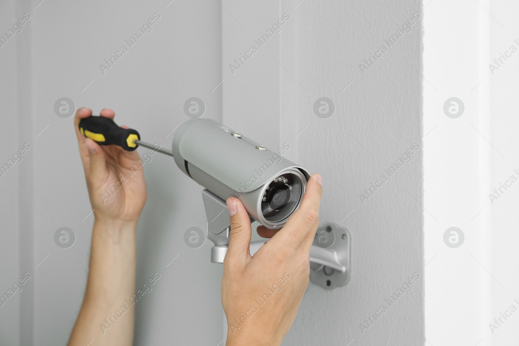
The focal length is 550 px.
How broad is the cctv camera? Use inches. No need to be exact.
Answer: Roughly 3 in.
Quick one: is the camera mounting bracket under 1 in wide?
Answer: Nope.
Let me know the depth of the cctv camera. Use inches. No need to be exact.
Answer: Roughly 25 in.
